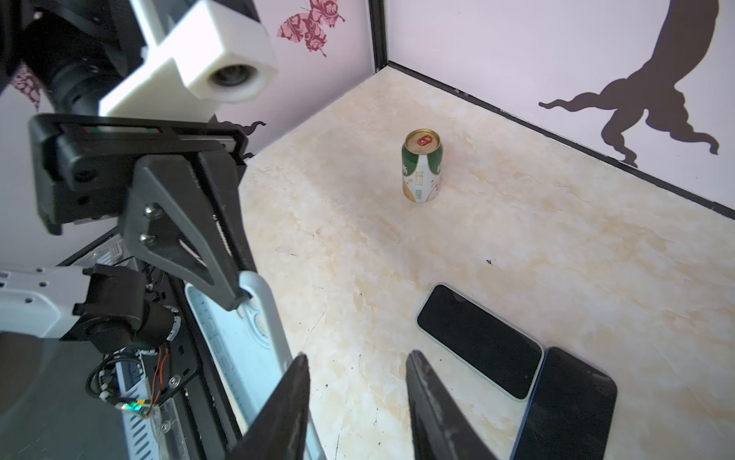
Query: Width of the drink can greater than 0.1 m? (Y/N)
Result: N
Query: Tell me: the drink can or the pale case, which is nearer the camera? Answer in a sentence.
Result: The pale case is closest.
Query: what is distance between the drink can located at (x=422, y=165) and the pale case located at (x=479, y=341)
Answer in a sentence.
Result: My estimate is 0.246 m.
